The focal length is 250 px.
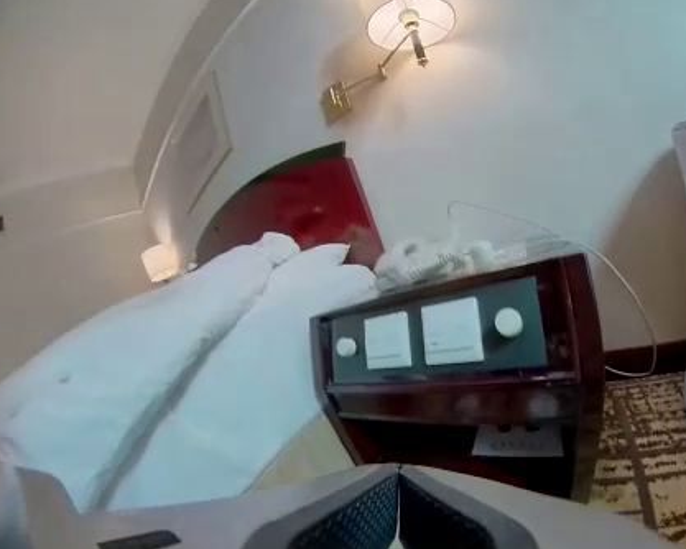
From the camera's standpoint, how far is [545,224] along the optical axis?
1.880 feet

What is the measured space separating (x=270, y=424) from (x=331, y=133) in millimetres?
979

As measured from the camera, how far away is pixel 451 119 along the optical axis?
68.5 centimetres

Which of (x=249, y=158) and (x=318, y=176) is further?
(x=249, y=158)

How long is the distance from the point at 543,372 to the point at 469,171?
64.1 cm

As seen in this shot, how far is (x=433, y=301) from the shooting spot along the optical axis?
14.14 inches

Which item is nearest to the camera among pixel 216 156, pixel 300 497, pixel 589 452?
pixel 300 497

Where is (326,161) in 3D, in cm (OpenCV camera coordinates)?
(-7.1, -43.2, 97.2)

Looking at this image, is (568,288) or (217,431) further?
(217,431)

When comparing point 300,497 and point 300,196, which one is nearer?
point 300,497

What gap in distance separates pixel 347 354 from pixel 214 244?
1.519 meters

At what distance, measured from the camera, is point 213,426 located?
0.353 metres

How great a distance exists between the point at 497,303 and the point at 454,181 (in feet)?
1.808

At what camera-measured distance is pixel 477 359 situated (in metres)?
0.286

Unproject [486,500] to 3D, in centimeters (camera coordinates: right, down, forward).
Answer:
(4.2, 6.8, 4.7)

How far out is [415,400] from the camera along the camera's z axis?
13.73 inches

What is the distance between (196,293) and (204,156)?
1.464m

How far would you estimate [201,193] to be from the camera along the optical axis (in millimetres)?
1650

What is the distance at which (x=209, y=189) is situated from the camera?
5.151ft

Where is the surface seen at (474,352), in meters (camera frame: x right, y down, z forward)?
(0.175, 0.100, 0.289)

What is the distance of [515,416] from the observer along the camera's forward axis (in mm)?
247

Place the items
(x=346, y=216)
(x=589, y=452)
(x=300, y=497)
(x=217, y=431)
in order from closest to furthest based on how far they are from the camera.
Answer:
(x=300, y=497)
(x=589, y=452)
(x=217, y=431)
(x=346, y=216)

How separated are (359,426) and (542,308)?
0.451 meters
